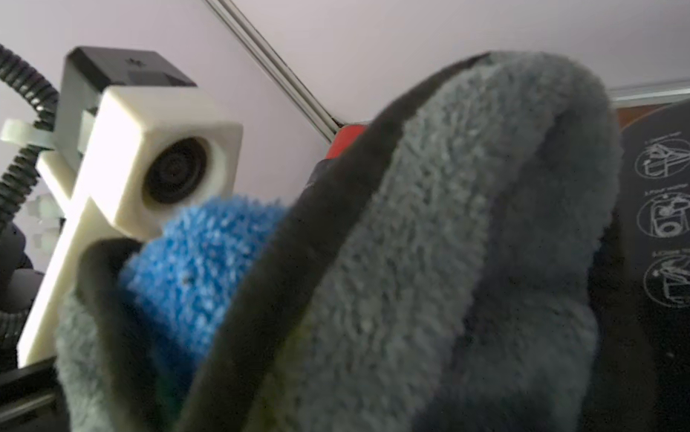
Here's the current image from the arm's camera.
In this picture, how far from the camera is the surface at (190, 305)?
about 7.0 centimeters
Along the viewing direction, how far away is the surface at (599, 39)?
about 62.3 centimeters
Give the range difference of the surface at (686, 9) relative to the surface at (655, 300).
about 31.6 centimeters
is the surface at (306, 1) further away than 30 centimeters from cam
yes
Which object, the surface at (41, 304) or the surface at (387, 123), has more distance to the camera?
the surface at (41, 304)
